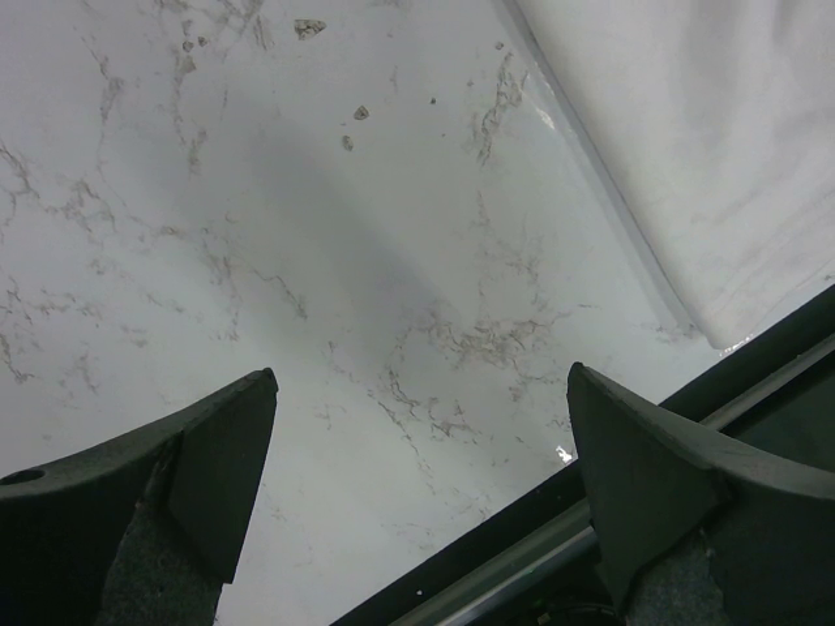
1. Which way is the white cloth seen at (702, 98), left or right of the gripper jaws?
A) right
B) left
A
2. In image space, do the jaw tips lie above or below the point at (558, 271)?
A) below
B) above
A
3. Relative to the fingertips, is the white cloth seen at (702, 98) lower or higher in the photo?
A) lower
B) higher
B
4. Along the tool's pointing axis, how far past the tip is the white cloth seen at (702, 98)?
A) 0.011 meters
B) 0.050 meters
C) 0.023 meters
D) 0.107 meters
D
